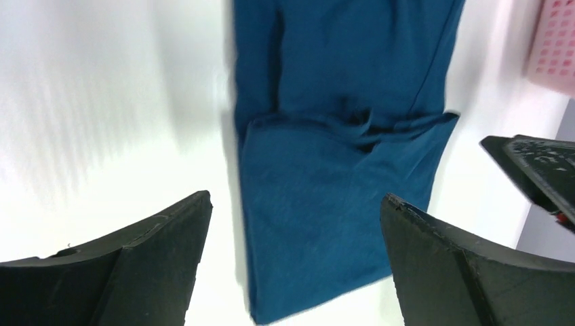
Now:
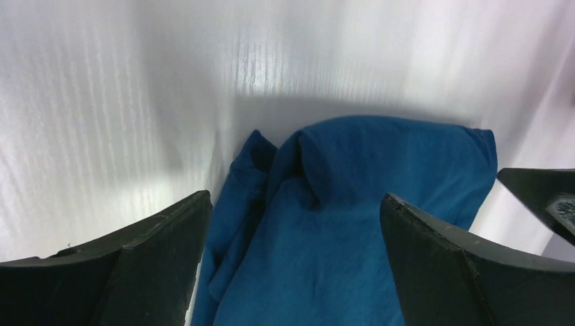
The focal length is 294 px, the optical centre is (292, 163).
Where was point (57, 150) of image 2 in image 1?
[61, 107]
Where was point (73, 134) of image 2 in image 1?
[75, 93]
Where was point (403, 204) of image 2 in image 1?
on the gripper
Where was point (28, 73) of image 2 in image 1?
[36, 39]
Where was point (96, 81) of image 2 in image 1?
[92, 46]
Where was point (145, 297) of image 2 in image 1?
on the gripper
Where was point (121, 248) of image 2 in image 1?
on the gripper
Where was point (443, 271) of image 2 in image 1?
on the gripper
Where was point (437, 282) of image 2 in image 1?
on the gripper
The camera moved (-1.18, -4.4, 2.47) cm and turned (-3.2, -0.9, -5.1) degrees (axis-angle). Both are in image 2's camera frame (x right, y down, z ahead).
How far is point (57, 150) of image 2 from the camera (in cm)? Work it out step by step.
In image 1: (61, 107)
Lens distortion: small
Without the rotation = (61, 107) rotated by (3.2, 0.9, 5.1) degrees = (72, 70)
Disparity in y = 70 - 150 = -80 px
Pixels from centre = 70 - 163 = -93 px
Depth = (focal length * move down - pixels from centre * move ahead) / disparity = (294 * (-4.4) - (-93) * 2.47) / (-80) = (-1293.6 - (-229.71)) / (-80) = -1063.89 / (-80) = 13.3 cm
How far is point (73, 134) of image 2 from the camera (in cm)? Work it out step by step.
In image 1: (75, 93)
Lens distortion: small
Without the rotation = (75, 93) rotated by (3.2, 0.9, 5.1) degrees = (86, 57)
Disparity in y = 57 - 134 = -77 px
Pixels from centre = 57 - 163 = -106 px
Depth = (focal length * move down - pixels from centre * move ahead) / disparity = (294 * (-4.4) - (-106) * 2.47) / (-77) = (-1293.6 - (-261.82)) / (-77) = -1031.78 / (-77) = 13.4 cm
